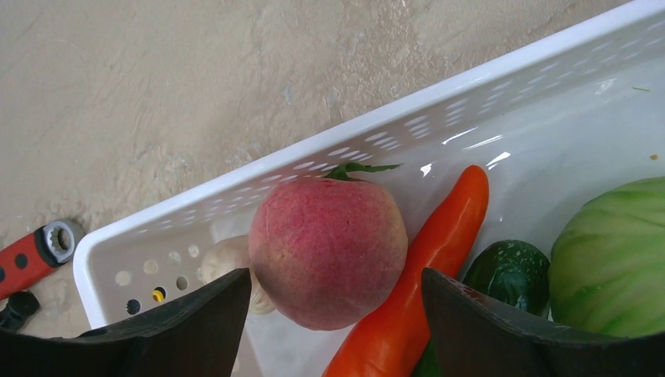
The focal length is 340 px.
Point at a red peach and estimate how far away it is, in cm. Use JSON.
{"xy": [325, 259], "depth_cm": 13.0}
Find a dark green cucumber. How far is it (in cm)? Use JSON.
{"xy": [510, 267], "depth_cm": 14.4}
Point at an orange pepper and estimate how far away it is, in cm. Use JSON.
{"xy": [439, 250], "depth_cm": 15.7}
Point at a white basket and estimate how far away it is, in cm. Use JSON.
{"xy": [259, 169], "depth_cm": 12.2}
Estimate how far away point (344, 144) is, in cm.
12.0
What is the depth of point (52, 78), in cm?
25.6
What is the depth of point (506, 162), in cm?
17.1
